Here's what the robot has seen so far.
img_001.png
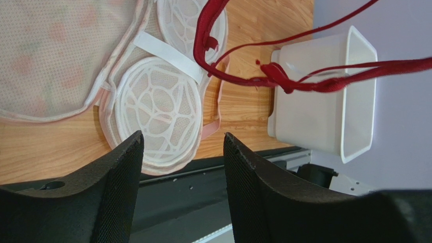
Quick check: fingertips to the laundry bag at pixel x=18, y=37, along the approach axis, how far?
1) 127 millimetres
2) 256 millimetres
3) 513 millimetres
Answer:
1) 127 millimetres
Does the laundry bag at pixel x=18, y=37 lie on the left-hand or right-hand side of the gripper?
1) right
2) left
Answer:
2) left
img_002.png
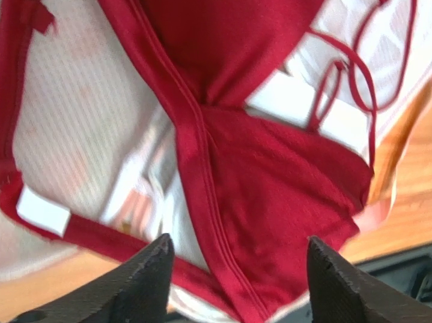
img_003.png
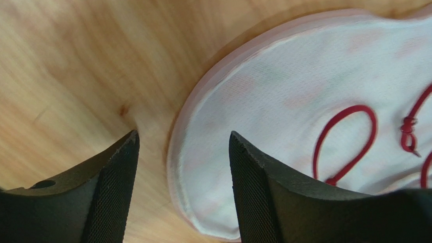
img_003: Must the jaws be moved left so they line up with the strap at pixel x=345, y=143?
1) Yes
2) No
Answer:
2) No
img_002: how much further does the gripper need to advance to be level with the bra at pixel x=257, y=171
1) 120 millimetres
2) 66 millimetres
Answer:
2) 66 millimetres
